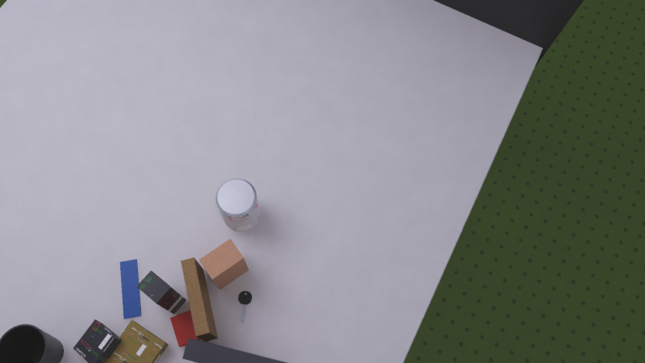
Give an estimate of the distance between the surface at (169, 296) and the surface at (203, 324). 76 mm.
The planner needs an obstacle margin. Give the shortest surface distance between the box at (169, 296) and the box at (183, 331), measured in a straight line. 6 mm.
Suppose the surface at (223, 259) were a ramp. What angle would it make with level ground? 0°.
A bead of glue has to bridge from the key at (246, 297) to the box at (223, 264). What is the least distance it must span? 27 mm.
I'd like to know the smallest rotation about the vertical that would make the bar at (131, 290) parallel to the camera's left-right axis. 79°.
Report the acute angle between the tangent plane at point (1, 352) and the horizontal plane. 83°.
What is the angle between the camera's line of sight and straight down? 21°.
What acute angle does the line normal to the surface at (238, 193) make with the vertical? 0°.
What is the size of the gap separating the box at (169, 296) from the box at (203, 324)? 19 mm.
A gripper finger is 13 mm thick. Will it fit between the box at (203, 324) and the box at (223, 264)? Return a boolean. False
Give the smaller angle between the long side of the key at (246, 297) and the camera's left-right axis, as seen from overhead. 84°.
